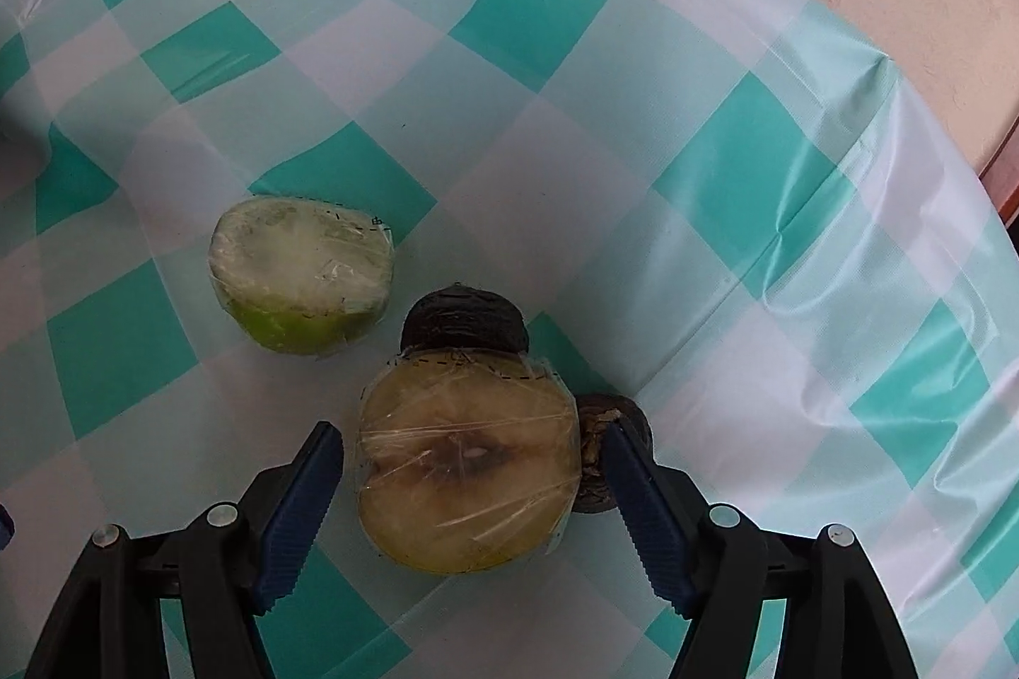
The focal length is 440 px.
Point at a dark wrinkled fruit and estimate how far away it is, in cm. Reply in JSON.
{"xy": [452, 317], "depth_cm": 12.7}
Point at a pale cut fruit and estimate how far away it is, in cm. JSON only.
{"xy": [303, 273], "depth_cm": 12.2}
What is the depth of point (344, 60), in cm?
16.9
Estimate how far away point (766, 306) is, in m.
0.126
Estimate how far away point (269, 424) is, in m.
0.125
